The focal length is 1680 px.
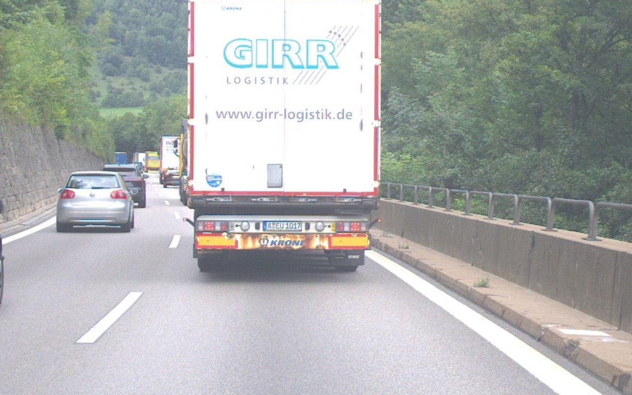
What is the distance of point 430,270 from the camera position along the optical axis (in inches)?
1014

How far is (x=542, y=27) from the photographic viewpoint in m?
47.5

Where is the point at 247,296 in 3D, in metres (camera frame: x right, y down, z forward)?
(-0.87, 1.23, 21.14)

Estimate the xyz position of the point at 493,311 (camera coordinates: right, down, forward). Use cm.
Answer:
(197, 125, 1855)

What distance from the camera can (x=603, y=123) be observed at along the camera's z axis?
142 ft

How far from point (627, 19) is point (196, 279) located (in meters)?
21.6

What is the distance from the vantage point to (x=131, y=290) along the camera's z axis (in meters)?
21.2

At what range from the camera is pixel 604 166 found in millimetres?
39742

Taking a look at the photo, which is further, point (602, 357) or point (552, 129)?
point (552, 129)

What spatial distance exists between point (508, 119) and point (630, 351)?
38.5 meters

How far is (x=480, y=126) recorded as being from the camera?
57448 mm

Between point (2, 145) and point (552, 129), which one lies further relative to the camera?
point (552, 129)

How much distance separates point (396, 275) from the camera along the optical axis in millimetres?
24565

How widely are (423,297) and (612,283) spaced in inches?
178

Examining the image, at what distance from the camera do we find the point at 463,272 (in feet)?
76.1

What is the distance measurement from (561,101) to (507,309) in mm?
25517

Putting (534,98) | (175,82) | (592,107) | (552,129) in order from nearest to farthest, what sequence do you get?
(175,82) < (592,107) < (552,129) < (534,98)

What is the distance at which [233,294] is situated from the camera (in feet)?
68.8

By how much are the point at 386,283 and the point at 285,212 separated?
302cm

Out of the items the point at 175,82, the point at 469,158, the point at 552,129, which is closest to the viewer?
the point at 175,82

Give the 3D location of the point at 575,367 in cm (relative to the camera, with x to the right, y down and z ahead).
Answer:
(205, 134, 1322)

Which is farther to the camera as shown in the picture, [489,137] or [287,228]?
[489,137]

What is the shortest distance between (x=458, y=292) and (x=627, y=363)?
8912mm
